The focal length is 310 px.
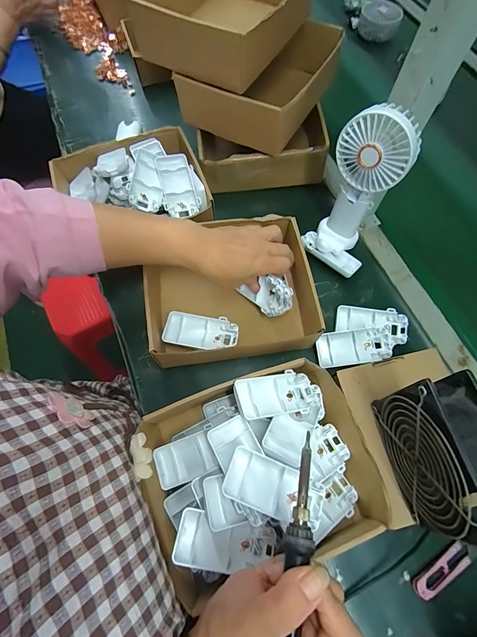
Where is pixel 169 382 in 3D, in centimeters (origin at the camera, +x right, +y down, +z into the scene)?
(-9.2, 8.5, 41.9)

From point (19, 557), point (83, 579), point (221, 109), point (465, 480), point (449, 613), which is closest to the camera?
point (19, 557)

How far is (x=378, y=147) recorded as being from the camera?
0.353 m

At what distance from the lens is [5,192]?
0.305 m

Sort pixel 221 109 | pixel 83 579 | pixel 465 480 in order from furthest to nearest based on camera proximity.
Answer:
pixel 221 109, pixel 465 480, pixel 83 579

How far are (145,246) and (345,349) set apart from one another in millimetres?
283

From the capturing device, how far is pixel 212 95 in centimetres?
43.6

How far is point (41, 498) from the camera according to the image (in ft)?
0.692

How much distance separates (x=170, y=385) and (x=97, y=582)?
227 millimetres

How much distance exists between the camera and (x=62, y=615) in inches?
7.28

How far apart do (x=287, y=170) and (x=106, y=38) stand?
57.3 centimetres

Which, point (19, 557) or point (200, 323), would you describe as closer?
point (19, 557)

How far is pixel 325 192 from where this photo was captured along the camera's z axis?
21.35 inches

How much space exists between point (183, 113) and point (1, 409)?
0.485 m

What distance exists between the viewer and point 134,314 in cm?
49.3

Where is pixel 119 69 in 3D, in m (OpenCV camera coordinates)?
(-0.255, -0.531, 0.672)

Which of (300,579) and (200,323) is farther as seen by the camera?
(200,323)

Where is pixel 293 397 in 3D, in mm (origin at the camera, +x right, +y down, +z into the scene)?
(64, 92, 367)

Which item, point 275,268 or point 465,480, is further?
point 275,268

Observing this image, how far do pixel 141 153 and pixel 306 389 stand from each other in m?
0.401

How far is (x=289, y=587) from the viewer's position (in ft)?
0.660

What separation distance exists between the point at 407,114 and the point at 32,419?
453 millimetres

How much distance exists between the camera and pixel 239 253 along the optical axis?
36.7 centimetres
